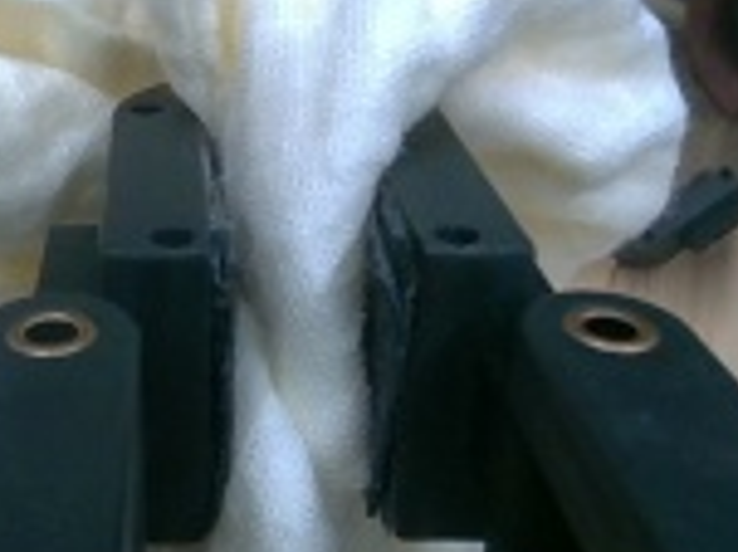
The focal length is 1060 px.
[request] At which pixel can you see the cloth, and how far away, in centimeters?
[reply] (281, 61), 9.7 cm
